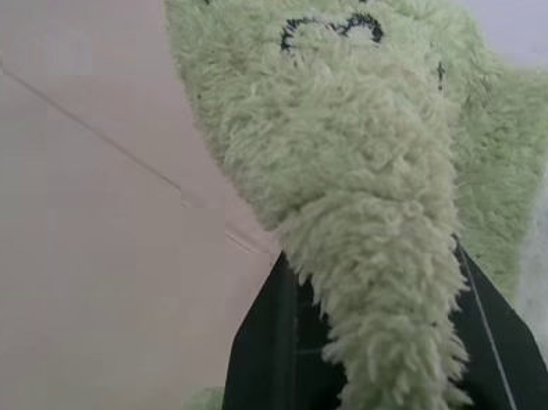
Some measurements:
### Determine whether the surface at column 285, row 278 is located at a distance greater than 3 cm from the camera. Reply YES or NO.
YES

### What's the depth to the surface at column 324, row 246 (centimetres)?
6.3 cm

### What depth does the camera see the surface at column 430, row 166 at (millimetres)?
67 mm

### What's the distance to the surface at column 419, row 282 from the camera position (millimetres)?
60 mm

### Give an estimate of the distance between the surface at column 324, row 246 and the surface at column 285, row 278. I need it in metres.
0.006 m

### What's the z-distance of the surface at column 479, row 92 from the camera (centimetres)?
11.1 cm

